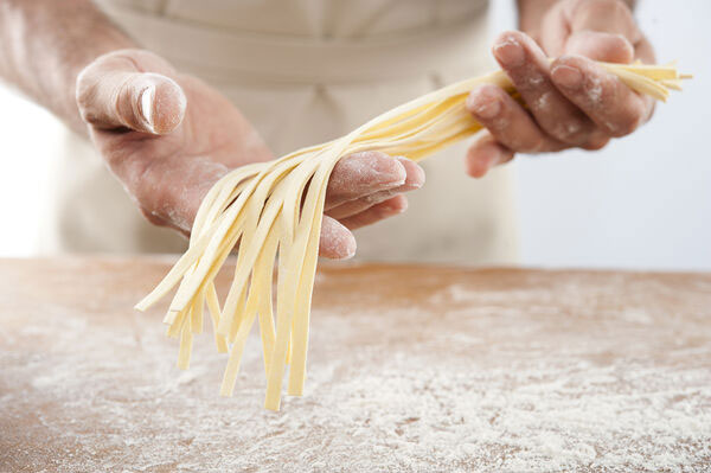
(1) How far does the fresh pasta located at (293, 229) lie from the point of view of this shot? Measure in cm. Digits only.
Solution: 55.9
